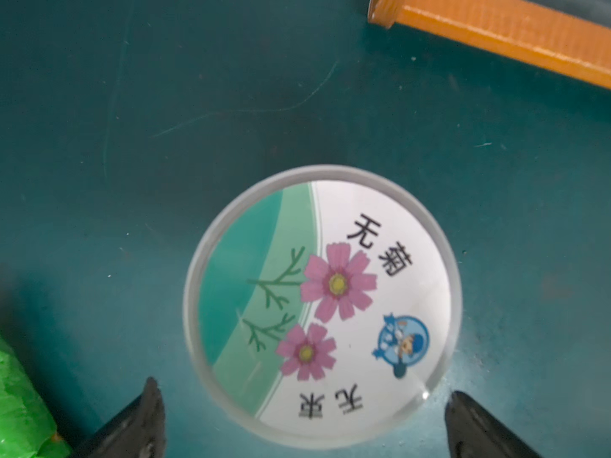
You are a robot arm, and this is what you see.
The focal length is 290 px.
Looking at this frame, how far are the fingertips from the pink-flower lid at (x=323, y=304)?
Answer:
~0.037m.
